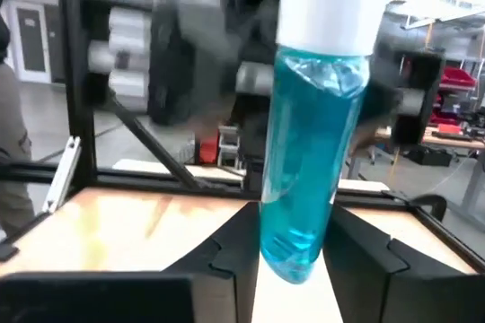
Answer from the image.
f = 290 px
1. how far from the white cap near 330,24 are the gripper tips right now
Approximately 2.7 in
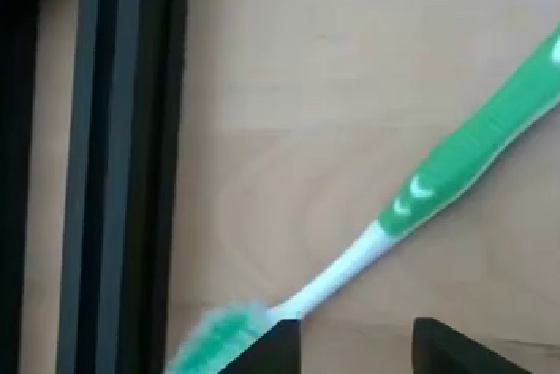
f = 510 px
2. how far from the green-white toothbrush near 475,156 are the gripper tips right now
Approximately 1.9 in
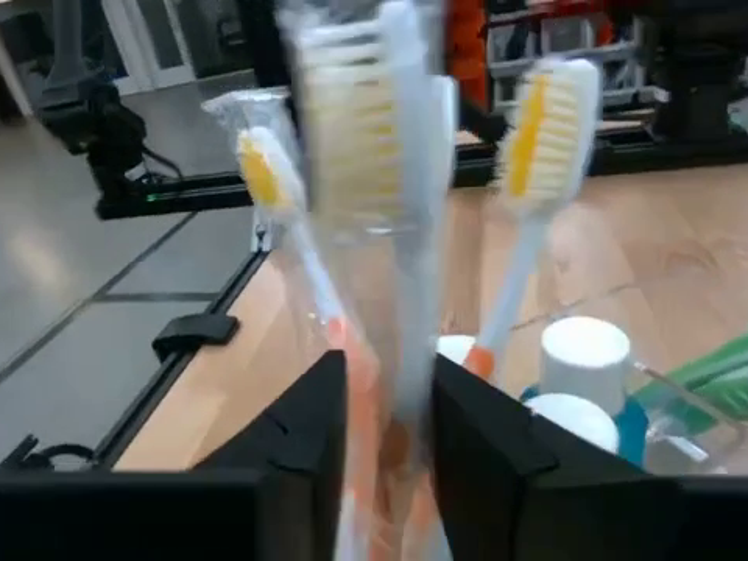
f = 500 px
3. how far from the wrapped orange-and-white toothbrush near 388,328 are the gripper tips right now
Approximately 0.7 in
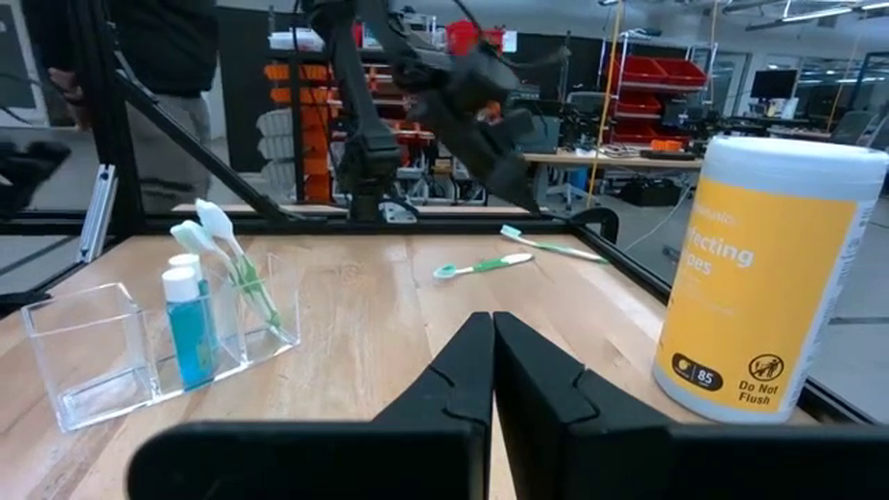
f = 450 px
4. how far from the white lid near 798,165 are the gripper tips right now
Approximately 10.9 in
